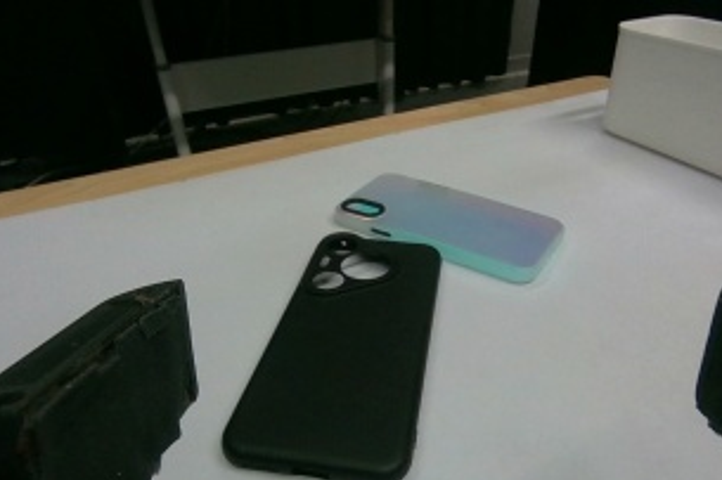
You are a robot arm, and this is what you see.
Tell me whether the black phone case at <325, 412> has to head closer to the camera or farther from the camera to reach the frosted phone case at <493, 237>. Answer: Farther.
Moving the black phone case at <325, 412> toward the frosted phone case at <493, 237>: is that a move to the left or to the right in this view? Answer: Right.
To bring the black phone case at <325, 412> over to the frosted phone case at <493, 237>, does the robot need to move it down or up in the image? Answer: Up.
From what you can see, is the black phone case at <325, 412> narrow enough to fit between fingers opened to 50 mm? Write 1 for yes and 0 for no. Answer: 0
